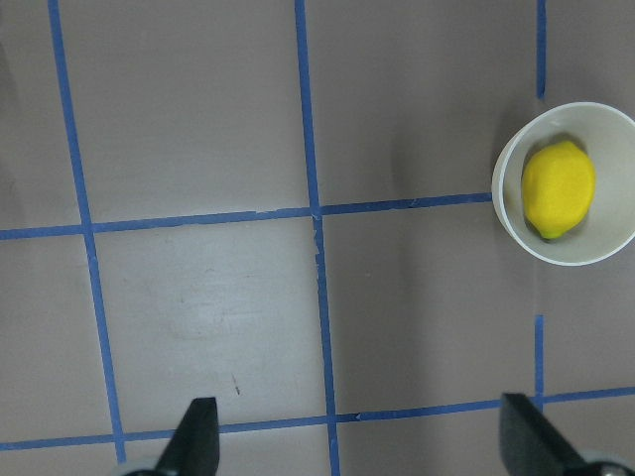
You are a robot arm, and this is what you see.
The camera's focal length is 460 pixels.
* **depth reading for the lemon at column 558, row 189 (inches):** 17.3
* **estimated depth of pixel column 52, row 195 (inches):** 18.7
* **sensor-to-bowl at column 516, row 212 distance (inches):** 19.5
* **range to pixel column 197, row 65 (inches):** 18.2
* **pixel column 252, row 207 camera depth (inches):** 19.1
* **pixel column 197, row 65 / the lemon at column 558, row 189 distance (inches):** 14.7
* **lens-to-pixel column 120, row 90 distance (inches):** 18.2
* **lens-to-pixel column 162, row 389 distance (inches):** 20.2
